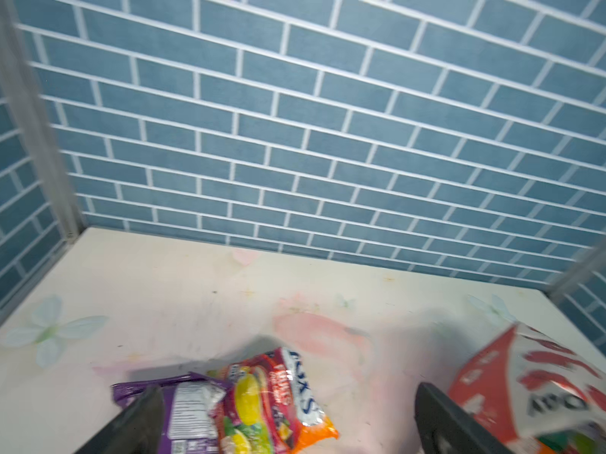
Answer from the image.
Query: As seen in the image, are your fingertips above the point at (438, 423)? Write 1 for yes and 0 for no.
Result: 1.
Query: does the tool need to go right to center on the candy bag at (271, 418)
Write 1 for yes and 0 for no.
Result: 0
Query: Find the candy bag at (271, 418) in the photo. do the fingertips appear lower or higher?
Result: The fingertips are higher in the photo.
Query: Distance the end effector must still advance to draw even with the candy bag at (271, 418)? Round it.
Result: Looks like 12 cm.
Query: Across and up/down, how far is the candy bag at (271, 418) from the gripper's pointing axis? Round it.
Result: The gripper should go 2 cm to the left and 22 cm down.
